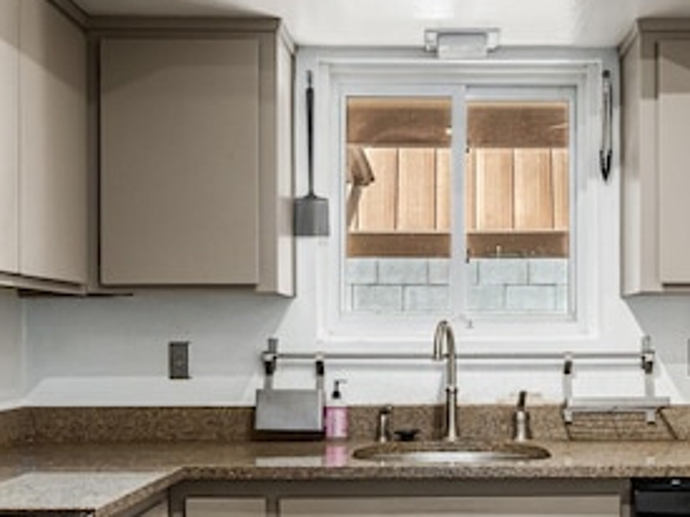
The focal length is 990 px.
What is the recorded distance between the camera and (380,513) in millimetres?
2332

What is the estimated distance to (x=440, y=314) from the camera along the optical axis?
3.08 meters

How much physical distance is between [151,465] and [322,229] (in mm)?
908

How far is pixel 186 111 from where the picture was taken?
2778mm

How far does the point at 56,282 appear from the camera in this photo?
258 cm

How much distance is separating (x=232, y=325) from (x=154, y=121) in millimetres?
641

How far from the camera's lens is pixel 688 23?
2676 mm

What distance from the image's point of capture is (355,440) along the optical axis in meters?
2.93

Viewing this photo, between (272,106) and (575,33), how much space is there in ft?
2.90

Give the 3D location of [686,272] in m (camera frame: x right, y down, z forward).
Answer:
(0.93, 0.04, 2.64)

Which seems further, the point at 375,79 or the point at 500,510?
the point at 375,79

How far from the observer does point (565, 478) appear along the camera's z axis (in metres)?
2.29

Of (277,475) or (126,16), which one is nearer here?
(277,475)

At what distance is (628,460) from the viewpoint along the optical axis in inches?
91.9

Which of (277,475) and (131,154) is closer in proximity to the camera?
(277,475)

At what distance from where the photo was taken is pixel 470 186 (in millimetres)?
3121

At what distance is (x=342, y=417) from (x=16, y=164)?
3.74ft

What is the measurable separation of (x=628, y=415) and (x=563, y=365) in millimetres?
244

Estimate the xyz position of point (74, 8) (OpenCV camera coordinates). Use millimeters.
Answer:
(-688, -636, 2720)

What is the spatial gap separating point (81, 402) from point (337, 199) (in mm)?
978

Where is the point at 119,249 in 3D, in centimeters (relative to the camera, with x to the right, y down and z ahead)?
(-60, -2, 278)
